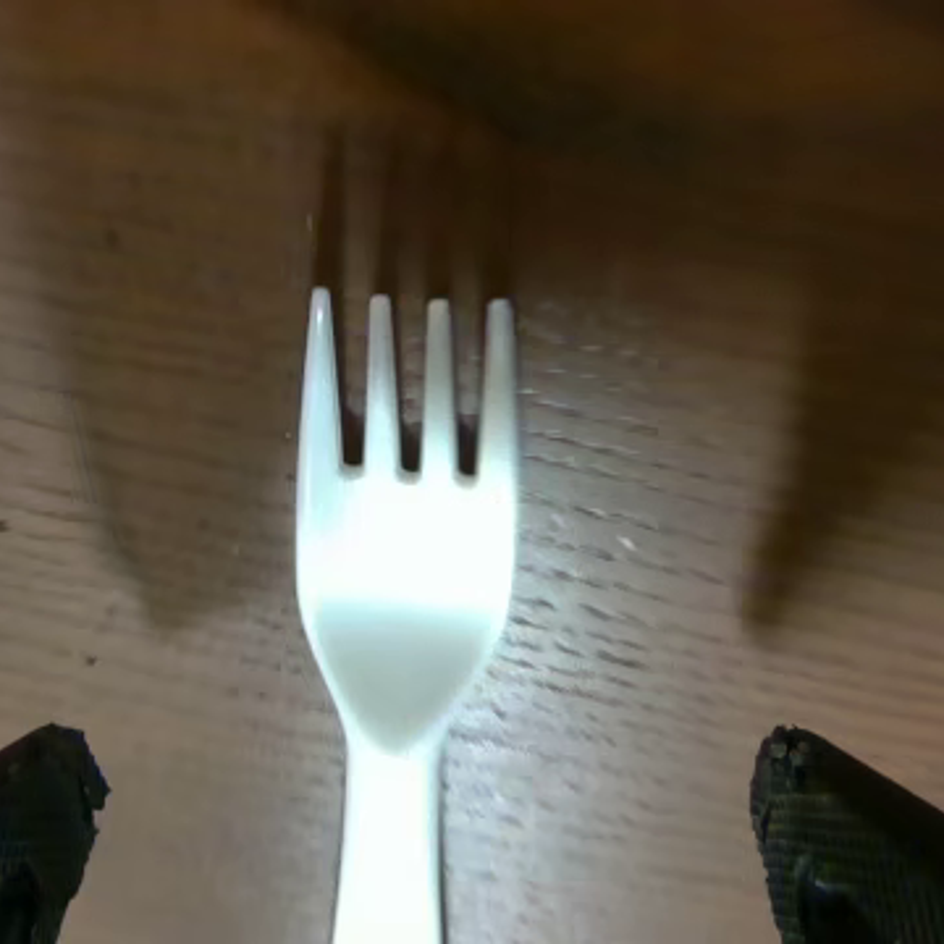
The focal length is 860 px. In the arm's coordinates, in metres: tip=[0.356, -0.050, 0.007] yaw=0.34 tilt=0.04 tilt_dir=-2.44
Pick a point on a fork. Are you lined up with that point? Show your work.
Fork: pixel (402, 533)
Where the gripper would land: (409, 700)
Error right in the picture ≈ -0.001 m
Error up in the picture ≈ 0.024 m
Picture right, in the arm's axes = (cos(yaw), sin(yaw)) = (cos(0.34), sin(0.34)) = (0.943, 0.333)
Picture up, in the arm's axes = (-sin(yaw), cos(yaw)) = (-0.333, 0.943)
Move = error right · picture right + error up · picture up = -0.001 · (0.943, 0.333) + 0.024 · (-0.333, 0.943) = (-0.009, 0.022) m
New position = tip + move = (0.356, -0.050) + (-0.009, 0.022) = (0.347, -0.028) m
Length of the move = √((-0.009)² + 0.022²) = 0.024 m
Lined up (within 0.02 m)? 0.024 ≥ 0.02, so no
